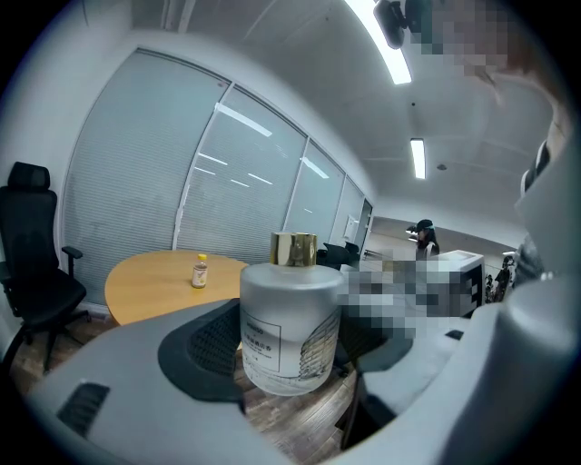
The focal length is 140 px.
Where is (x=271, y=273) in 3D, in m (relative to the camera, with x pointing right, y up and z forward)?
(-0.010, -0.022, 0.071)

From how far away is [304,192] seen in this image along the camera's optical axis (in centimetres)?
177.4

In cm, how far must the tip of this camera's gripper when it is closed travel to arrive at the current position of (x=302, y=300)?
5.4

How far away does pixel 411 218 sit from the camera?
296.4 centimetres

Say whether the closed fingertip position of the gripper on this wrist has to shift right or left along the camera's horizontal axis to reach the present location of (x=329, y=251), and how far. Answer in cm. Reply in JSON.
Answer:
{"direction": "right", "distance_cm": 29.0}

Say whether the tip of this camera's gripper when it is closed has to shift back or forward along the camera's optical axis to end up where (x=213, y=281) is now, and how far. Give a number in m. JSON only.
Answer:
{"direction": "forward", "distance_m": 0.596}

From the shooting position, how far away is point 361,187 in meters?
2.894

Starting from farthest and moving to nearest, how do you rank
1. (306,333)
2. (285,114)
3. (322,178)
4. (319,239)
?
(319,239)
(322,178)
(285,114)
(306,333)

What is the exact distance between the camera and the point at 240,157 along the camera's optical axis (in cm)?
116.0

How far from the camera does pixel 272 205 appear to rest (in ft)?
4.968

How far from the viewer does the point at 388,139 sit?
7.511 feet

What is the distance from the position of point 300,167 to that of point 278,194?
0.486 meters

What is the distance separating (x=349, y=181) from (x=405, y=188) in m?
2.177

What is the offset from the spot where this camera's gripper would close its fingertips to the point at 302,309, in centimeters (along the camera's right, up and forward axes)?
(-0.2, 1.7, -5.0)

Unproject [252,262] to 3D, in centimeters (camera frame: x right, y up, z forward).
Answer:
(-41.6, -33.5, 149.4)

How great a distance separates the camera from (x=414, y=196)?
292.2 centimetres

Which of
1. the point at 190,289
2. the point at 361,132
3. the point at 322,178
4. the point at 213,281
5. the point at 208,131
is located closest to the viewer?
the point at 190,289

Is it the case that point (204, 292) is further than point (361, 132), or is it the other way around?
point (361, 132)

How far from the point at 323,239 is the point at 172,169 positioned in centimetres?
216.6

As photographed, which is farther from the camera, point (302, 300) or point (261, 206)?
point (261, 206)

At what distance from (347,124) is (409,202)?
104.72 inches

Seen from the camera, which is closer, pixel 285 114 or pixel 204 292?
pixel 204 292

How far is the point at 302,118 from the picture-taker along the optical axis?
151.6 centimetres

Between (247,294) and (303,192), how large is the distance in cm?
180.6

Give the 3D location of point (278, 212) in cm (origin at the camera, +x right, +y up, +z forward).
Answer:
(-13.5, 24.5, 157.6)

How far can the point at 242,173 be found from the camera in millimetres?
1219

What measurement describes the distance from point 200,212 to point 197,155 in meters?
0.484
